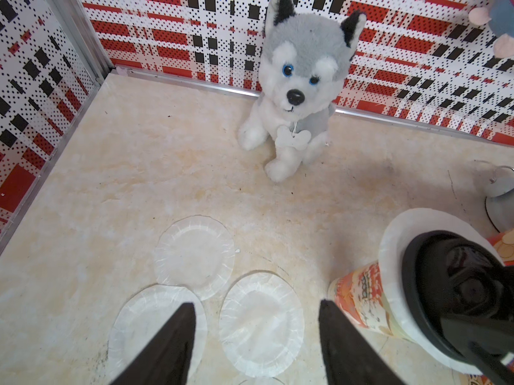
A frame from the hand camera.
Input: Does dragging the black lid rightward take it away from the middle of the image?
Output: yes
Input: Would it be a mistake to describe the husky plush as being to the right of the black lid in this photo?
Output: yes
Input: In a depth map coloured red for near and blue for far, would the black lid be redder than the husky plush?
Output: yes
Input: Seen from the wrist camera, if the gripper carried a box over to the husky plush, which way would the gripper move, left or right?
Output: right
